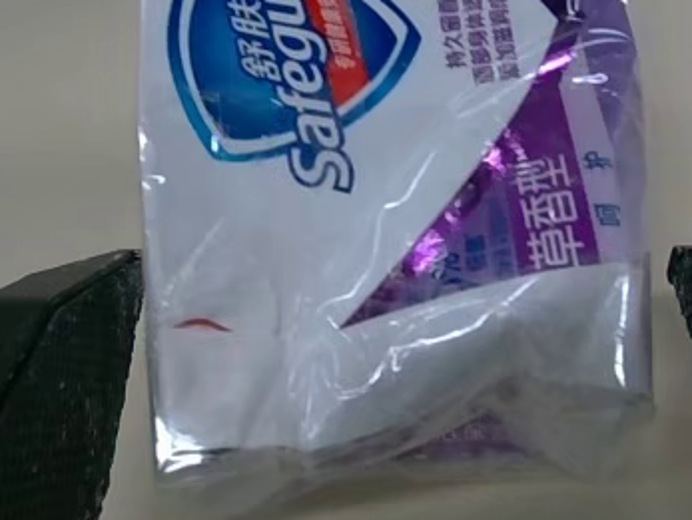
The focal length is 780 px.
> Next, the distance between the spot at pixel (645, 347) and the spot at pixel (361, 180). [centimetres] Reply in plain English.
As the crow flies, the spot at pixel (645, 347) to the spot at pixel (361, 180) is 3.6 cm.
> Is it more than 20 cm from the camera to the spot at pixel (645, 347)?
no
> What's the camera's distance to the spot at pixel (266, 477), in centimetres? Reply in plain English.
The camera is separated from the spot at pixel (266, 477) by 8.1 cm.
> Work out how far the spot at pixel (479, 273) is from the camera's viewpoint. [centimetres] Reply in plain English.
From the lens, the spot at pixel (479, 273) is about 8.4 cm away.
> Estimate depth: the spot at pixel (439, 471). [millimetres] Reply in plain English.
Along the camera's viewing axis, the spot at pixel (439, 471) is 98 mm out.
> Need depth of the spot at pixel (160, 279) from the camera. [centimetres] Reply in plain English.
From where the picture was taken, the spot at pixel (160, 279) is about 8.1 cm away.
